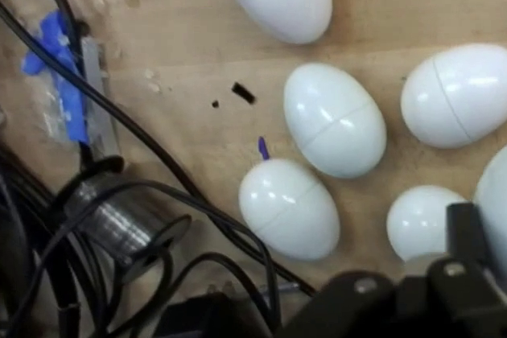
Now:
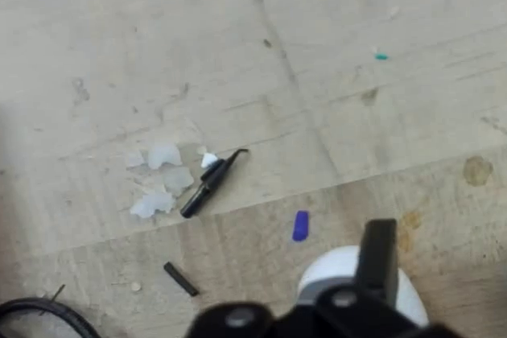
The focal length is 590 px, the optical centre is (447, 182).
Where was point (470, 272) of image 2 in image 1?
out of view
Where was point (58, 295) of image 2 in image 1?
out of view
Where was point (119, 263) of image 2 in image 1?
out of view
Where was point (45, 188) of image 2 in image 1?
out of view
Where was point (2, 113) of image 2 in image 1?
out of view
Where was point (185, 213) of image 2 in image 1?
out of view
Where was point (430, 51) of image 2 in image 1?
out of view
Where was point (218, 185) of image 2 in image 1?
out of view
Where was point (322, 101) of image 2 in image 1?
out of view
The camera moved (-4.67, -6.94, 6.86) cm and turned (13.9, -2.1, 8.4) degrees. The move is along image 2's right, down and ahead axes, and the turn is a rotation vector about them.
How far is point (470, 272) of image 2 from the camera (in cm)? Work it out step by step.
Match in image 1: out of view, so can't triangulate
Depth ≈ 24.7 cm
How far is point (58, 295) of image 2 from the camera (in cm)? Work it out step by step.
Match in image 1: out of view, so can't triangulate
Depth ≈ 29.2 cm
